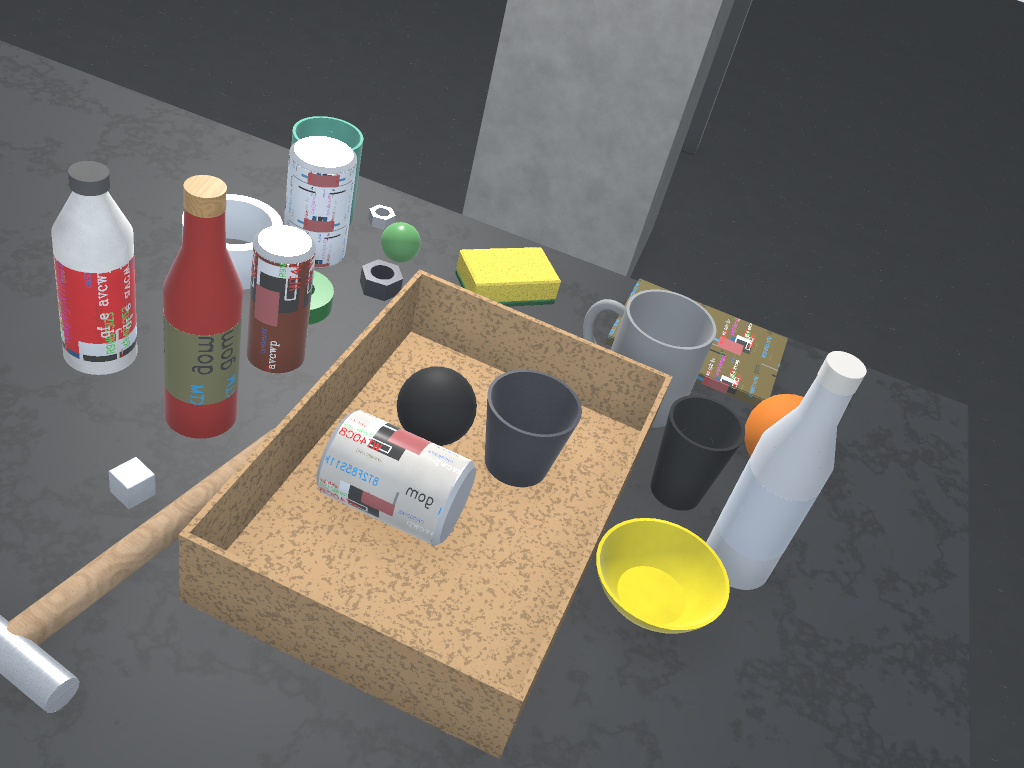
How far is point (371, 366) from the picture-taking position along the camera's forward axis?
0.965 metres

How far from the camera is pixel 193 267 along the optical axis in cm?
78.2

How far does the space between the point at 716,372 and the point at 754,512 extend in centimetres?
27.5

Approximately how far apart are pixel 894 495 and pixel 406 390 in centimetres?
49.7

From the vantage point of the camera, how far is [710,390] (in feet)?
3.539

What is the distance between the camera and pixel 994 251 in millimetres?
2875

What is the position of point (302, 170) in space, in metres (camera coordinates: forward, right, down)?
(1.012, -0.202, -0.206)

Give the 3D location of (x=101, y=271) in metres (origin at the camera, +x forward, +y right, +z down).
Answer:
(0.845, -0.331, -0.091)

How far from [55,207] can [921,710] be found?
940mm

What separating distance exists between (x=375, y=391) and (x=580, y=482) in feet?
0.678

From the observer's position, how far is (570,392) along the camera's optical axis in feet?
2.982

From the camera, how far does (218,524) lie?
0.766 meters

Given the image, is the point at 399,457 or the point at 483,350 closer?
the point at 399,457

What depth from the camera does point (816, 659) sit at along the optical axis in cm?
85.0

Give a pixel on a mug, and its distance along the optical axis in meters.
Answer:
(667, 327), 1.039 meters

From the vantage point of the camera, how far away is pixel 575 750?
745mm

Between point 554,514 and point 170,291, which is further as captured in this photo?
point 554,514

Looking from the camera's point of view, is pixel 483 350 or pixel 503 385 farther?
pixel 483 350
